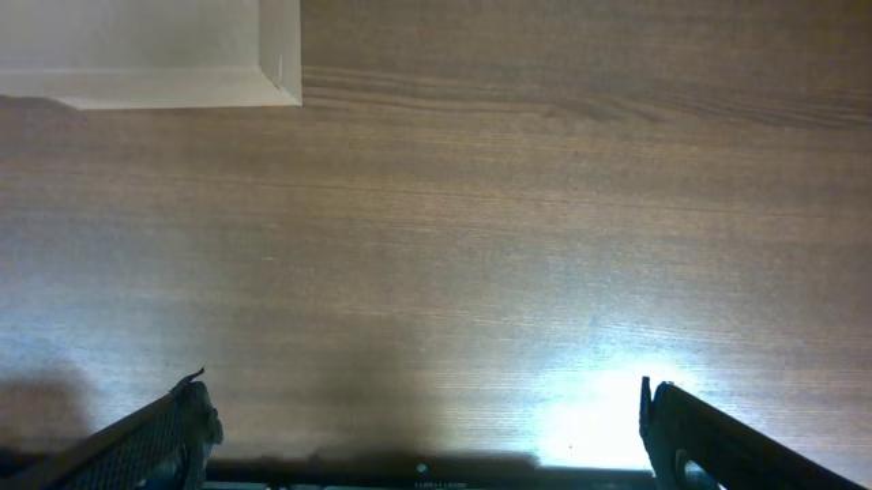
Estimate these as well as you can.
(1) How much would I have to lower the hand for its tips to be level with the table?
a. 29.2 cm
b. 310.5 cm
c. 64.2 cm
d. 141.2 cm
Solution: a
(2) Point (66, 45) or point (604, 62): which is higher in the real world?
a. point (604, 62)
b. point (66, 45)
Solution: b
